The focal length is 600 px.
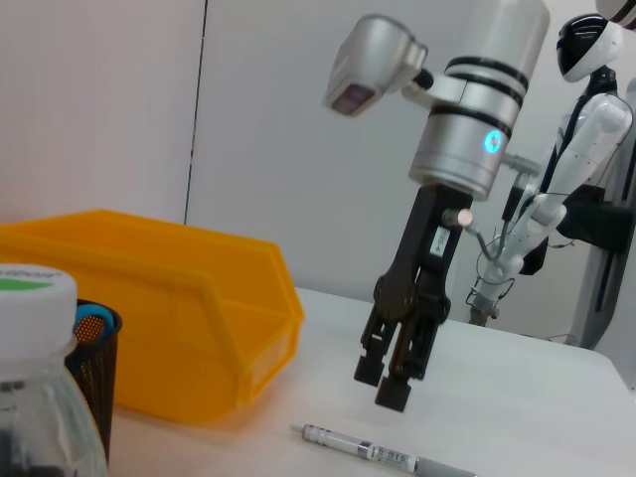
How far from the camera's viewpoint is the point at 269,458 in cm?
41.9

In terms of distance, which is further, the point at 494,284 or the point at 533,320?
the point at 533,320

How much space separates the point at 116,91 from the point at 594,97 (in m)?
1.49

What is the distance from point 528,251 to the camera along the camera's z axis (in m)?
1.91

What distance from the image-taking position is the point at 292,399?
511 millimetres

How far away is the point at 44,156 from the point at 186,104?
0.954ft

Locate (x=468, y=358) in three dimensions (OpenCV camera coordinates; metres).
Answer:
(0.173, 0.129, 0.670)

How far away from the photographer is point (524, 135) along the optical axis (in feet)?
7.58

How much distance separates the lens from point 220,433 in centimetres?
44.2

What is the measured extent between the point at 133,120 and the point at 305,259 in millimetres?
304

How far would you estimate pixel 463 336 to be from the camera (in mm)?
742

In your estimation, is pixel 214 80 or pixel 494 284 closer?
pixel 214 80

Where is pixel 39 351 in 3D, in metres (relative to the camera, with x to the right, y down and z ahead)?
(-0.070, 0.029, 0.158)

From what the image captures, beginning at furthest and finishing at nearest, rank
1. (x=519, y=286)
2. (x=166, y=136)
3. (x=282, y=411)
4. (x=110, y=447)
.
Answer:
(x=519, y=286)
(x=166, y=136)
(x=282, y=411)
(x=110, y=447)

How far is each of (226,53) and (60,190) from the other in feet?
1.11

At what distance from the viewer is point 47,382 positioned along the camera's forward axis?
165mm

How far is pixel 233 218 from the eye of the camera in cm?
89.0
